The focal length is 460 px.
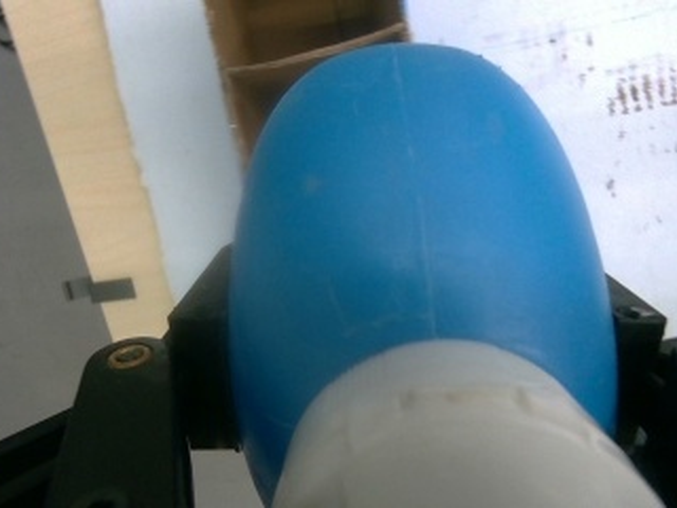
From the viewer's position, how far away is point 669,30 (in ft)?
1.242

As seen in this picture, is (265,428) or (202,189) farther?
(202,189)

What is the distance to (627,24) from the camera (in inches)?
14.88

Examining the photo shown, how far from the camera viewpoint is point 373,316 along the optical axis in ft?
0.215

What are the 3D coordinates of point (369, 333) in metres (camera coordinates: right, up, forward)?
(0.004, -0.011, 0.065)

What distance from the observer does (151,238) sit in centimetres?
44.2

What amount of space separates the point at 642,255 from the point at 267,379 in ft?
1.514

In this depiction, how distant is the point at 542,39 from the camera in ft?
1.252

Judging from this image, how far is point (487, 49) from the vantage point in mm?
384

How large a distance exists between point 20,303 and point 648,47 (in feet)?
4.426

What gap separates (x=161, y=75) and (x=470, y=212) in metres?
0.404

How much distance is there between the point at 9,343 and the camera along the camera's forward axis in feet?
3.887

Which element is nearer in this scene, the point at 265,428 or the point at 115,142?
the point at 265,428

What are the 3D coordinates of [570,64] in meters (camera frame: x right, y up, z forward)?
(0.198, 0.162, 0.386)

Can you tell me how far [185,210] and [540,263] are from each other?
1.315 feet

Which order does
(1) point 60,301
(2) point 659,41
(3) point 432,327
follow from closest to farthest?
(3) point 432,327 → (2) point 659,41 → (1) point 60,301

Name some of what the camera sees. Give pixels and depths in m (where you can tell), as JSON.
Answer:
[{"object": "bottle", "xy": [413, 231], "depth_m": 0.067}, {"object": "box", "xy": [303, 41]}]

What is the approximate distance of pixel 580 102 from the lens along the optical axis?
39.3 cm
